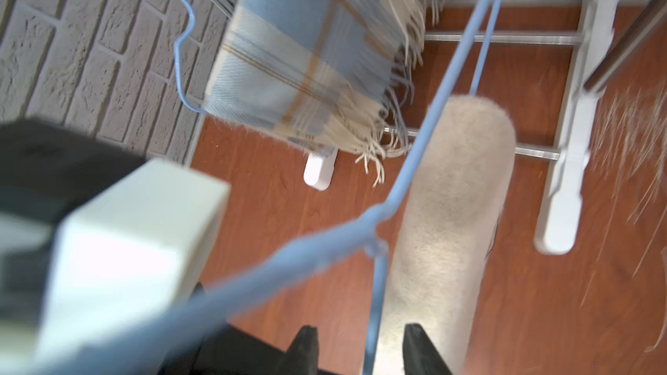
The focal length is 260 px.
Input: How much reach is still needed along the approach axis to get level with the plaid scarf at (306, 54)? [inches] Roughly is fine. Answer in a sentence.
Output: The forward offset of the plaid scarf at (306, 54) from the gripper's fingertips along the gripper's pointing direction is 9 in.
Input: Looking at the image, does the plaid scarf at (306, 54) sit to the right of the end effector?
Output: No
